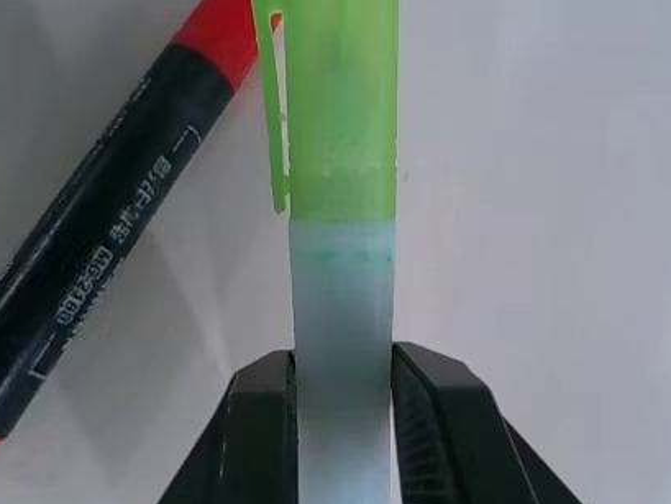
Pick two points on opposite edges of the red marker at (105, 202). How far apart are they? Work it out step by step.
Actual span: about 1.8 cm
Edge pixels: (69, 176), (144, 230)
Apparent span = sqrt((144 - 69)^2 + (230 - 176)^2) = 92 px
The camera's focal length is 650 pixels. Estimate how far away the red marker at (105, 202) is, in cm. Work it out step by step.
Distance from the camera = focal length * actual span / apparent span = 650 * 1.8 / 92 = 12.7 cm
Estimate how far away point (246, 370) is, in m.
0.087
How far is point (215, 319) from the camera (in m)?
0.147
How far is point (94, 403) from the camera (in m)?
0.143
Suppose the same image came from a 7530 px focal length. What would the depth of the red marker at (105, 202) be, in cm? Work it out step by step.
Distance from the camera = focal length * actual span / apparent span = 7530 * 1.8 / 92 = 147.3 cm
